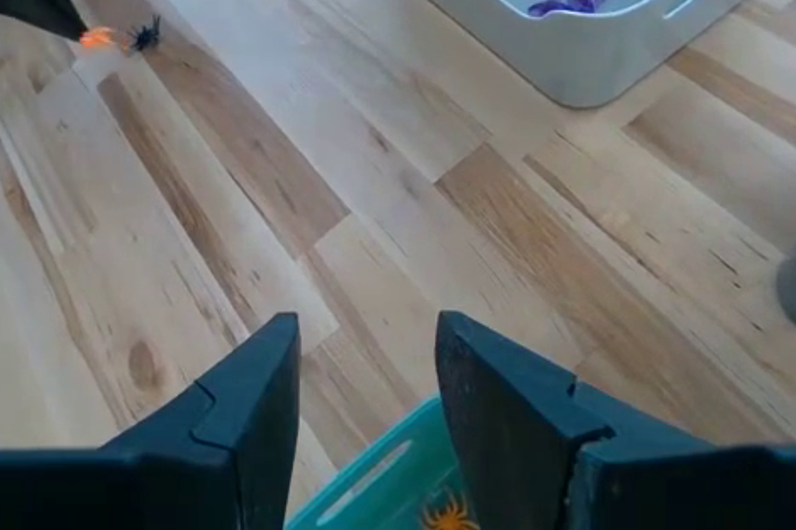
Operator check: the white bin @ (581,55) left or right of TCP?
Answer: My answer: right.
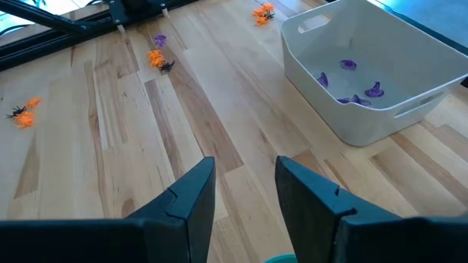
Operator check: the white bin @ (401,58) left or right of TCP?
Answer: My answer: right.
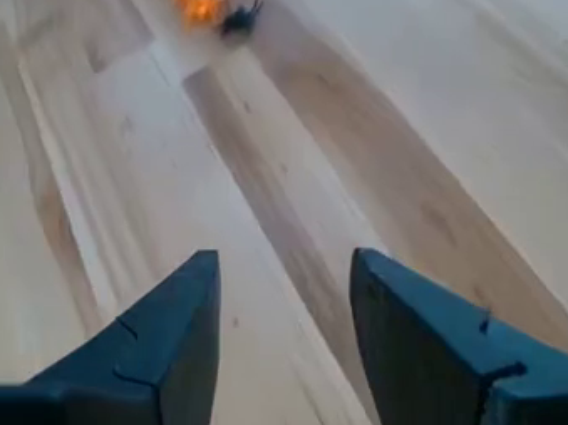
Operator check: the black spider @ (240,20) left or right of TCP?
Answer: My answer: left.
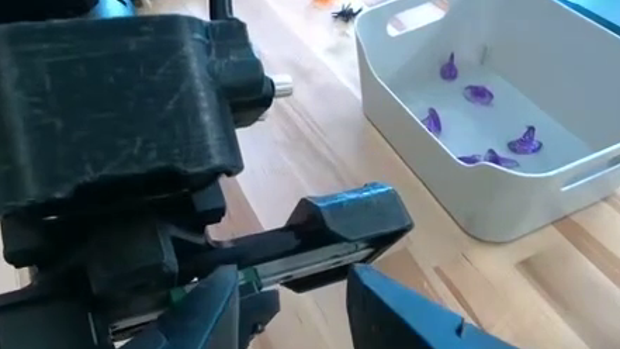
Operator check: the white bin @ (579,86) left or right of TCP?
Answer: My answer: right.
